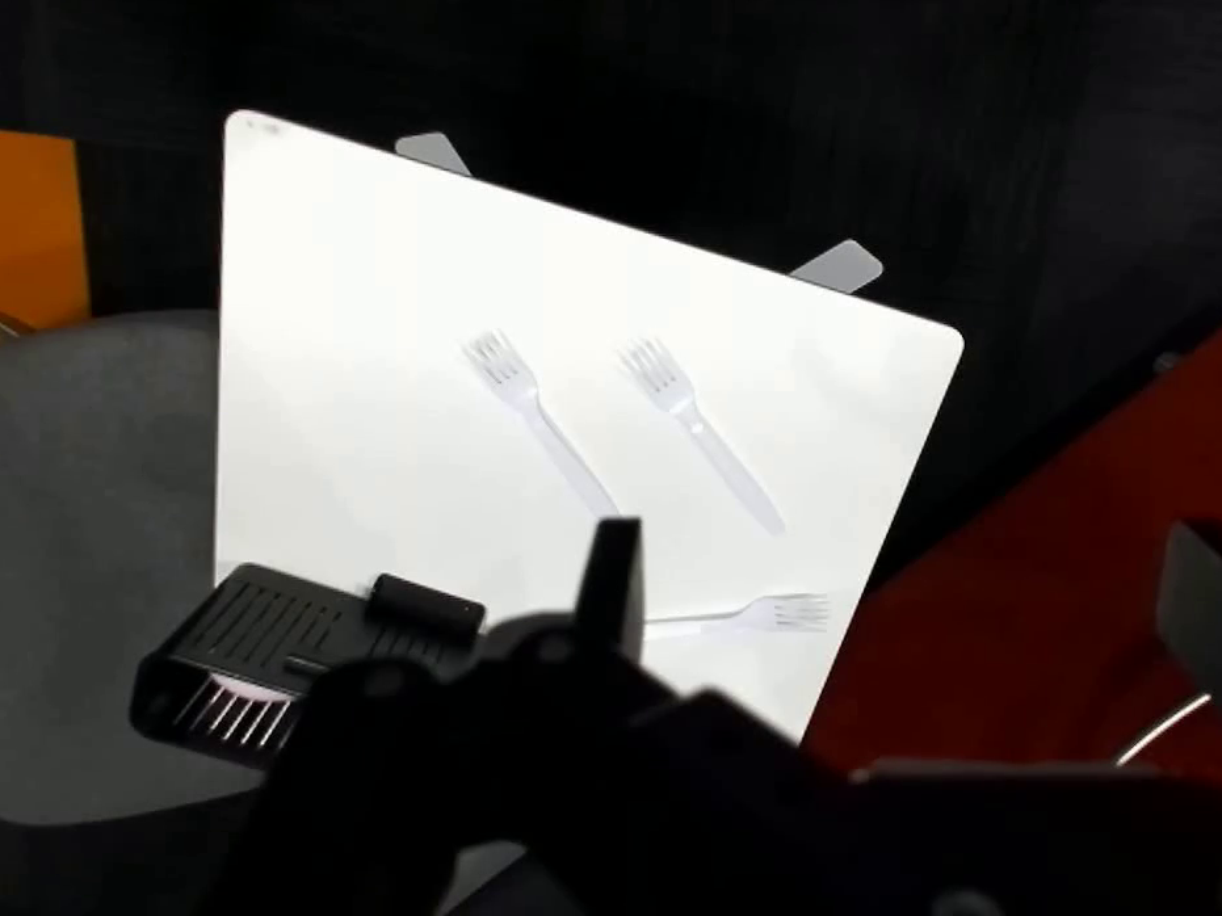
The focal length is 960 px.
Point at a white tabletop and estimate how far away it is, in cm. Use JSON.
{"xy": [331, 366], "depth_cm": 58.9}
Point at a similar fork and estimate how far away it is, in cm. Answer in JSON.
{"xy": [733, 470], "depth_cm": 62.7}
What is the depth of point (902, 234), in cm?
123.2
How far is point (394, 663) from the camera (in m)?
0.110
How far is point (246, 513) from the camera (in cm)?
61.3
